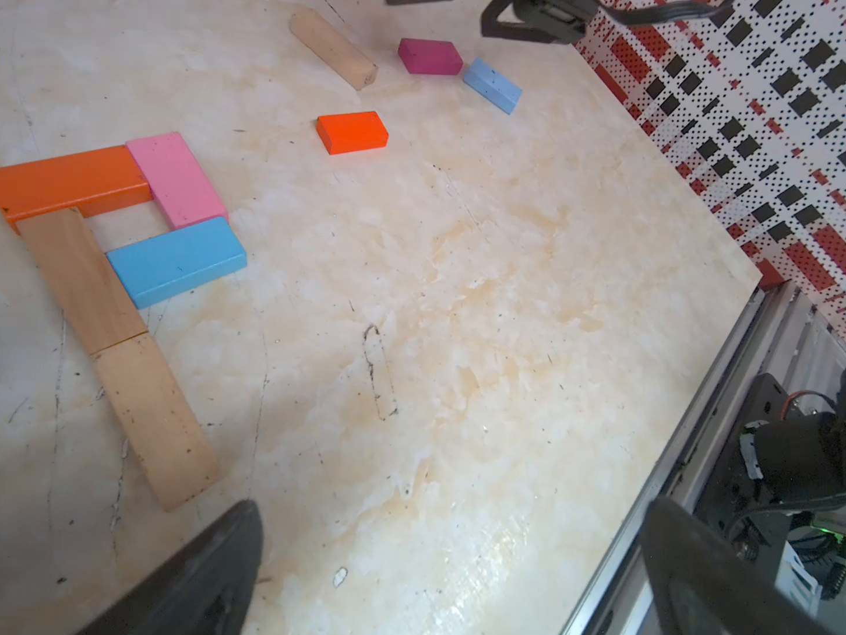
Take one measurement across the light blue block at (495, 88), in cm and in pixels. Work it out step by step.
Real size ≈ 6.3 cm
Edges: (468, 67), (517, 105)
Apparent size = √((517 − 468)² + (105 − 67)²) = 62 px
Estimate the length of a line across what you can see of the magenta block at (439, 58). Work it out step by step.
Real size ≈ 6.6 cm
Edges: (399, 55), (462, 60)
Apparent size = √((462 − 399)² + (60 − 55)²) = 63 px
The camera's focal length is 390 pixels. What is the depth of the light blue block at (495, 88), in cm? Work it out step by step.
Depth = focal length × real size ÷ apparent size = 390 × 6.3 ÷ 62 = 39.6 cm
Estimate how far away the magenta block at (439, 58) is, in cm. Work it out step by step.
Depth = focal length × real size ÷ apparent size = 390 × 6.6 ÷ 63 = 40.9 cm
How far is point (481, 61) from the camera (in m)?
0.418
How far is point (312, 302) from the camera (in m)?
0.246
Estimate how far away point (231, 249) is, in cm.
22.5
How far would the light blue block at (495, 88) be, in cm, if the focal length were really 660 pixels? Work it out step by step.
Depth = focal length × real size ÷ apparent size = 660 × 6.3 ÷ 62 = 67.1 cm
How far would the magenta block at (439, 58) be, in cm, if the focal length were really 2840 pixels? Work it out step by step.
Depth = focal length × real size ÷ apparent size = 2840 × 6.6 ÷ 63 = 297.5 cm
